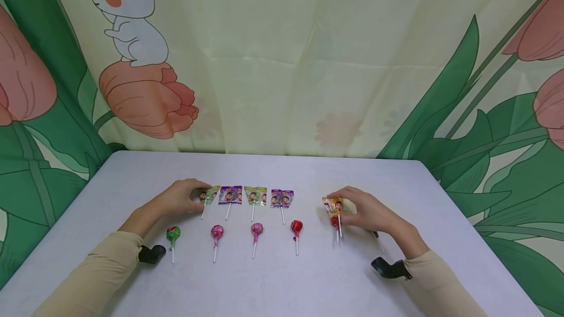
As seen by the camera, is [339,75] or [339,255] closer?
[339,255]

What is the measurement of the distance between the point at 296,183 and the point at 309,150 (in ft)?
0.505

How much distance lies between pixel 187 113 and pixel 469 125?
81.5 centimetres

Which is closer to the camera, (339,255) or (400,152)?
(339,255)

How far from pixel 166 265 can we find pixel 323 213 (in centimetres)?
36.4

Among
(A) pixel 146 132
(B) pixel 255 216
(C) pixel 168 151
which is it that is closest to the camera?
(B) pixel 255 216

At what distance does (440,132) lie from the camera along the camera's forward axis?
725 mm

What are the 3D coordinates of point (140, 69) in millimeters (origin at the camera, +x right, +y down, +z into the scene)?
(-317, -220, 466)

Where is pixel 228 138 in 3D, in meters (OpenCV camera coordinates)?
(-0.160, -0.067, 0.623)

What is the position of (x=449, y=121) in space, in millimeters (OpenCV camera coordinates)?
(552, -134, 693)

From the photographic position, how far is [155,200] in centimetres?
41.6

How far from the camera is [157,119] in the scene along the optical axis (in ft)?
1.858

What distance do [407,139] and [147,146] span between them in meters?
0.817

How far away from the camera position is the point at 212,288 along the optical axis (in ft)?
1.282

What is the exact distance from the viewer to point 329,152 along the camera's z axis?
27.98 inches

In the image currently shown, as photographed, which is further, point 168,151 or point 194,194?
point 168,151

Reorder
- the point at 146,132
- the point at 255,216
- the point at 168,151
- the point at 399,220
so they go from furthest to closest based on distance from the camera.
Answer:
1. the point at 168,151
2. the point at 146,132
3. the point at 255,216
4. the point at 399,220

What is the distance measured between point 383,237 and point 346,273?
0.448 ft

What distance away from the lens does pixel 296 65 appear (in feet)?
1.579

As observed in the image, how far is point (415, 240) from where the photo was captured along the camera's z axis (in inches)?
14.63

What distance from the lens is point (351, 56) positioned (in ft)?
1.588

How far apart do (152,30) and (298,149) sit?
0.491m

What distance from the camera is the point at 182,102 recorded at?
557mm
